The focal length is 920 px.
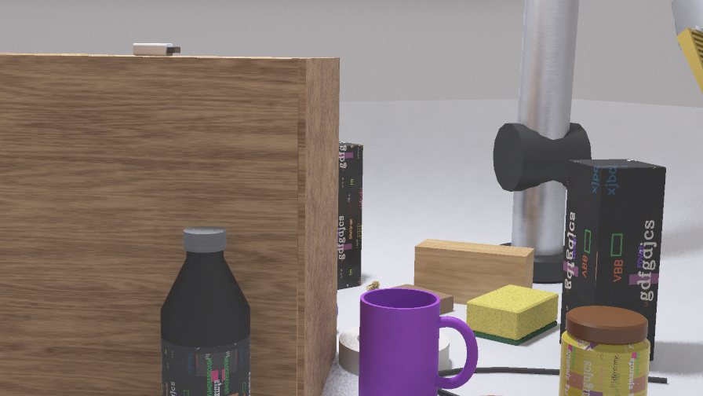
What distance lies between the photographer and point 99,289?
72.7 centimetres

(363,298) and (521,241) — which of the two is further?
(521,241)

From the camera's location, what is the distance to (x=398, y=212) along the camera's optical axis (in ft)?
6.013

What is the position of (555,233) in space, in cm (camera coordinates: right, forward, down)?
(28.7, 129.2, 5.0)

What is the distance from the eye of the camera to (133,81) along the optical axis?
2.291 feet

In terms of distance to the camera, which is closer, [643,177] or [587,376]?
[587,376]

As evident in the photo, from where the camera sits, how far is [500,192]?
2.128m

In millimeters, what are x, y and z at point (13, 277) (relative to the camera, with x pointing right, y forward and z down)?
(-269, 732, 63)

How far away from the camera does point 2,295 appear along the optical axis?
73.5cm

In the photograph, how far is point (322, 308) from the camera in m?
0.839

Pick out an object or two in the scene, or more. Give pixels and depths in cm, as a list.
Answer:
- bottle [205, 323]: 62.5 cm
- sponge [512, 314]: 99.6 cm
- block [471, 268]: 115.1 cm
- jar [604, 353]: 71.3 cm

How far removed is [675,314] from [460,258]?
272 mm

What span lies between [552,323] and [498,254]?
115 millimetres

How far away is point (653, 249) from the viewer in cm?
93.4

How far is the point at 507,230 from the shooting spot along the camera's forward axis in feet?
5.442

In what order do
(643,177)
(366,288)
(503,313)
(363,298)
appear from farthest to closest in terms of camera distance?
(366,288) → (503,313) → (643,177) → (363,298)

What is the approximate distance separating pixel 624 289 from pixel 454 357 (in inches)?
7.34

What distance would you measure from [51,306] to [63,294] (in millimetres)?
15
